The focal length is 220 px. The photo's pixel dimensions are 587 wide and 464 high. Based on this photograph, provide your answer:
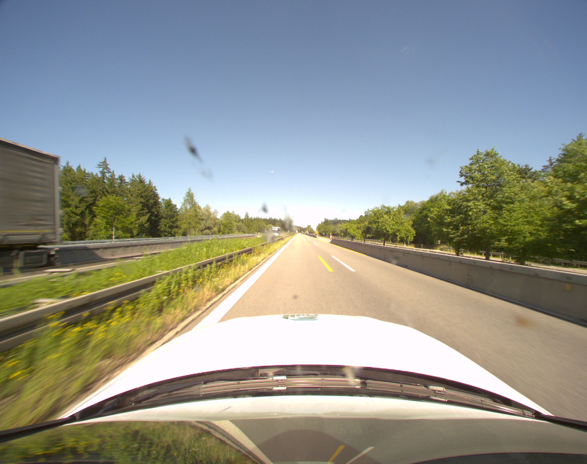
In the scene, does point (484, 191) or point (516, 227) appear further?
point (484, 191)

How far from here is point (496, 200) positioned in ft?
46.8

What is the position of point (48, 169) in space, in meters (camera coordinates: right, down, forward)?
(-8.16, -1.97, 7.20)

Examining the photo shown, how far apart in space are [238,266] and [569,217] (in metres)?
12.5

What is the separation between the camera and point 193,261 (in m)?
5.58

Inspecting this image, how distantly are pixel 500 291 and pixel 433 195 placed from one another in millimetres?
86051

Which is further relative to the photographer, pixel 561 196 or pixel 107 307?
pixel 561 196

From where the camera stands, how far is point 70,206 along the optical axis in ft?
25.8

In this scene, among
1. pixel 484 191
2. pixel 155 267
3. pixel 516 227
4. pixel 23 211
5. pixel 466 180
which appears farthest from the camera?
pixel 466 180

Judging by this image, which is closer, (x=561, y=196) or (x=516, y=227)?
(x=561, y=196)

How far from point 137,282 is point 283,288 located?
11.5 ft

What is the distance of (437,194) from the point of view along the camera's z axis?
76213mm

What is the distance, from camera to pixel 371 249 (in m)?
14.3

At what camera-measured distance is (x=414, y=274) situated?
25.5 ft

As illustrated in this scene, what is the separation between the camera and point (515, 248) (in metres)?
12.2

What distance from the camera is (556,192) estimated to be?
9.03 meters

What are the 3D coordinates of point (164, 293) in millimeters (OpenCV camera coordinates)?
(-2340, 1081, 3861)

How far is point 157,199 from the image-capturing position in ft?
225

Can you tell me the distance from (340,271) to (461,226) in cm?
1321

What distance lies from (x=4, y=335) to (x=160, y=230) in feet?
239

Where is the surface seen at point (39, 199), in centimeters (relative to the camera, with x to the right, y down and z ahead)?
(-815, -96, 694)

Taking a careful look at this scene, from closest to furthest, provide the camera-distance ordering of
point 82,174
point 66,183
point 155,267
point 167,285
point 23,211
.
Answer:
point 167,285, point 155,267, point 23,211, point 66,183, point 82,174

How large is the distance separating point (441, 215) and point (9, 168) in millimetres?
22684
